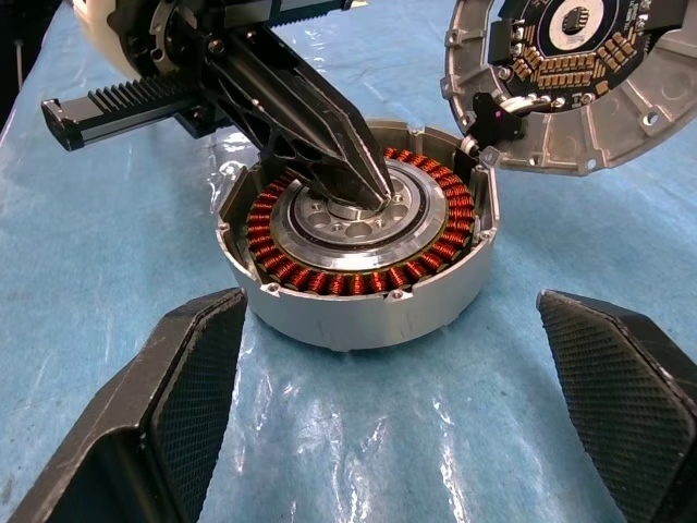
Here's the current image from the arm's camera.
1. I want to know how far the surface at <270, 453> is from the camera.
[A] 8.8 in
[B] 16.2 in
[C] 4.7 in
C
2. Need to know if the surface at <494, 337> is further from the camera than the surface at <391, 62>.
[A] Yes
[B] No
B
3. Estimate the distance between the camera and the surface at <471, 332>.
[A] 5.5 in
[B] 12.0 in
A
